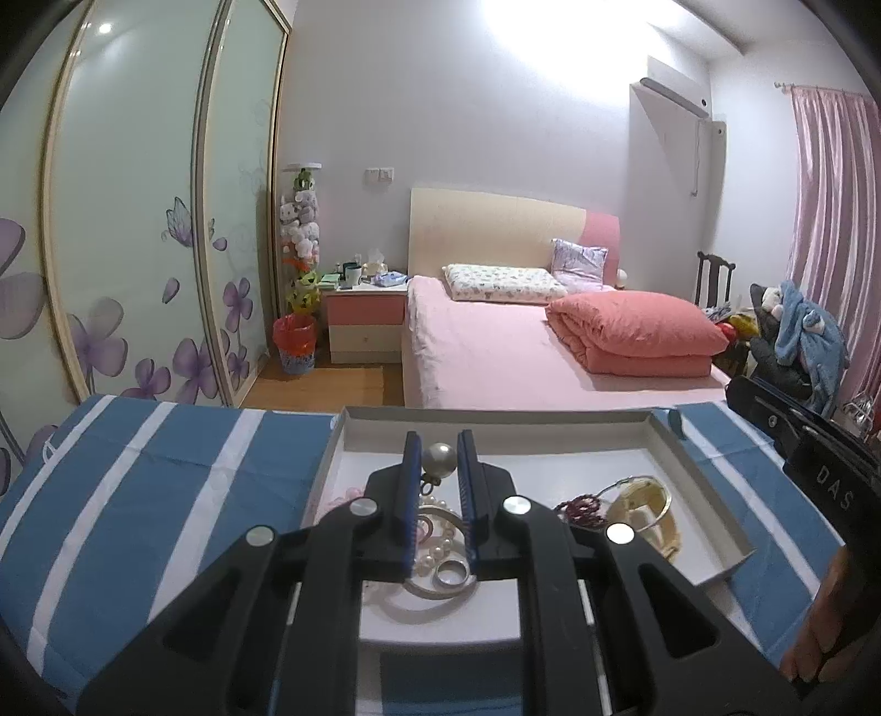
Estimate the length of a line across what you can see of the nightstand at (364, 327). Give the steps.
Real size ≈ 46.6 cm
Endpoints: (364, 283), (364, 363)
Size in the image = 363 - 283 = 80 px
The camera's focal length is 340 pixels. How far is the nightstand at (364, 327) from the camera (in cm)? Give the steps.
Depth = focal length × real size / size in the image = 340 × 46.6 / 80 = 198.1 cm
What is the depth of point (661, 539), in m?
0.199
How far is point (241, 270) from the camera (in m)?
1.507
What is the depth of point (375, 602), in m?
0.167
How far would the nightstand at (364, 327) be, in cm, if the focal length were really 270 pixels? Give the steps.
Depth = focal length × real size / size in the image = 270 × 46.6 / 80 = 157.3 cm
